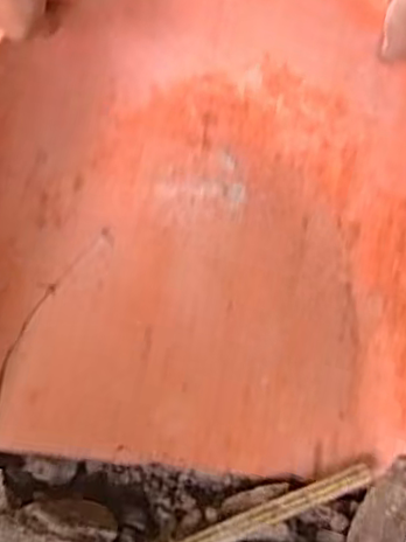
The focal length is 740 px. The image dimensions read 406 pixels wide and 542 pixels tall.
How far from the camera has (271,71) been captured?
0.685m

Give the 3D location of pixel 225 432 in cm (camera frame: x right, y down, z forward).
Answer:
(1.8, 13.1, 61.9)

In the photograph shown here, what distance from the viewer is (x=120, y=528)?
57.9 cm

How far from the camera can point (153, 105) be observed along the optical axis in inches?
27.61

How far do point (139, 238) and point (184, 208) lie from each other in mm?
51

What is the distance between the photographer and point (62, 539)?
0.546 meters

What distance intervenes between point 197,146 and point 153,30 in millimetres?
116

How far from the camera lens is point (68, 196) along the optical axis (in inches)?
26.34

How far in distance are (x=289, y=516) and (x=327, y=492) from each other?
0.036 meters

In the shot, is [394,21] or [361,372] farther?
[361,372]

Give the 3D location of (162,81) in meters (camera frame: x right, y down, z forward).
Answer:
(-0.039, -0.183, 0.696)

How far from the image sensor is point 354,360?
640 millimetres

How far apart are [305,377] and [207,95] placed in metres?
0.282

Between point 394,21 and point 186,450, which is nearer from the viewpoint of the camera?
point 394,21

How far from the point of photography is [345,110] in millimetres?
669

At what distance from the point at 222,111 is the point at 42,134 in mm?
173

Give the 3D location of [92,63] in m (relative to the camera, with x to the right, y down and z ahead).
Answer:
(-0.102, -0.192, 0.666)

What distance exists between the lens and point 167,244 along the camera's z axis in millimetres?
674

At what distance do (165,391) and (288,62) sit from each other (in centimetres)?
31.6

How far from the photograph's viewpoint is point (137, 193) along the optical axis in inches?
27.06

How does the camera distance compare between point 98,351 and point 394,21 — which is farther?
point 98,351
